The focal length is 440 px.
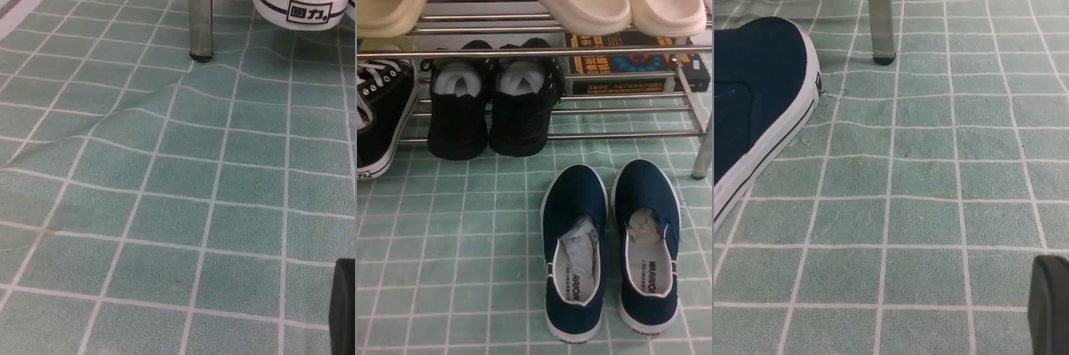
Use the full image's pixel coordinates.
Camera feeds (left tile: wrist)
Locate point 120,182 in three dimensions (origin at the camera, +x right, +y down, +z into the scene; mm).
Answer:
(-38, 3, 308)

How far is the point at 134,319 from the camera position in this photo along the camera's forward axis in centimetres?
23.5

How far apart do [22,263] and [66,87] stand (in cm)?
18.0

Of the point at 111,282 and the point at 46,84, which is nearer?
the point at 111,282

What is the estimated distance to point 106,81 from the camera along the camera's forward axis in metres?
0.40

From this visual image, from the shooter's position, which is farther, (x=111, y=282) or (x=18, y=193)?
(x=18, y=193)

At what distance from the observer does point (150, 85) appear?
394 millimetres

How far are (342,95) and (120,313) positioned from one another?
268 mm

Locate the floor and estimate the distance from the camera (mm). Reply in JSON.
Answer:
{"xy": [207, 197], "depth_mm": 296}

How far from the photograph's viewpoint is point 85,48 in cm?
44.4

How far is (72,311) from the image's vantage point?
240mm

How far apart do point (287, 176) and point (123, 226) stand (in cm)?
11.8

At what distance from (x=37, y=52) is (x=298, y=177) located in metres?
0.28

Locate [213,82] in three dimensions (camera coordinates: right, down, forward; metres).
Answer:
(0.032, -0.083, 0.393)

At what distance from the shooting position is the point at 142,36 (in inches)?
18.11

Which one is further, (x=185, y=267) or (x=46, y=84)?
(x=46, y=84)

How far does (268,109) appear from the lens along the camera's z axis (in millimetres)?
366

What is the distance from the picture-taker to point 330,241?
0.27 metres
